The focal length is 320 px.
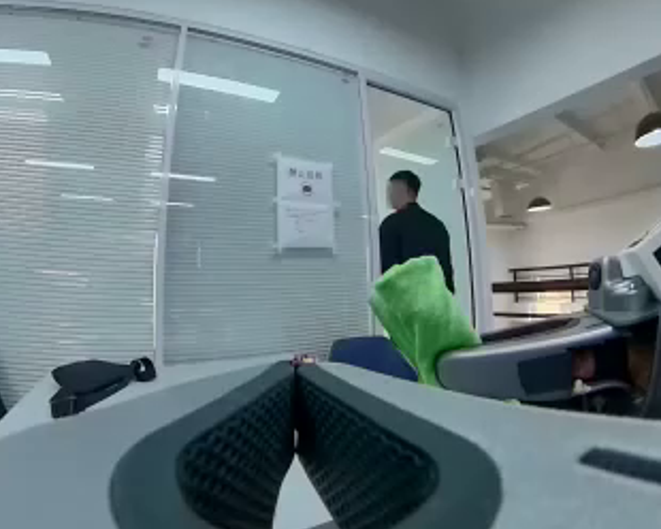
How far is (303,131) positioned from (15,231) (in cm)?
141.2

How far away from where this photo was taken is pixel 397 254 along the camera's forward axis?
1.829 meters

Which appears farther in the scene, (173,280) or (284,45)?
(284,45)

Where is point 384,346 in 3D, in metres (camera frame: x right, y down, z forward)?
(0.248, 0.375, 1.479)

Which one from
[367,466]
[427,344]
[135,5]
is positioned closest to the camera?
[367,466]

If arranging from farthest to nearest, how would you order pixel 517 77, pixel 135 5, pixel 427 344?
pixel 517 77 → pixel 135 5 → pixel 427 344

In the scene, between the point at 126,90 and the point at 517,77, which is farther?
the point at 517,77

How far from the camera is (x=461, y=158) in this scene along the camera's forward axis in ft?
7.500

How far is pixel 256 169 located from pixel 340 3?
1429 mm

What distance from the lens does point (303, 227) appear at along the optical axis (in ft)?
5.084

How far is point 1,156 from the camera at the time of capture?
0.838m

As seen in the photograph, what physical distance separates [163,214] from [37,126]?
26.57 inches

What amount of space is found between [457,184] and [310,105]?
129.5cm

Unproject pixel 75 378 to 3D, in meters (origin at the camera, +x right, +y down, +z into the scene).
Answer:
(-0.742, 0.377, 0.783)

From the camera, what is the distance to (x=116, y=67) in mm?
1074

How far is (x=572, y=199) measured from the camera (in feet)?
10.414

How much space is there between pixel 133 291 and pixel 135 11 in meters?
1.353

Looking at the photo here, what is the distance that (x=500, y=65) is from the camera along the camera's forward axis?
6.789 feet

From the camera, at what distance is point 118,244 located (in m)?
1.114

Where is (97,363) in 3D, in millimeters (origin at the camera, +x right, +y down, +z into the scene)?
(-784, 375, 936)

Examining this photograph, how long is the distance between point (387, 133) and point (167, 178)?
1.406 metres

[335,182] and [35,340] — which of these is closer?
[35,340]

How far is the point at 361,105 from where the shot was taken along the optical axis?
1.789 meters
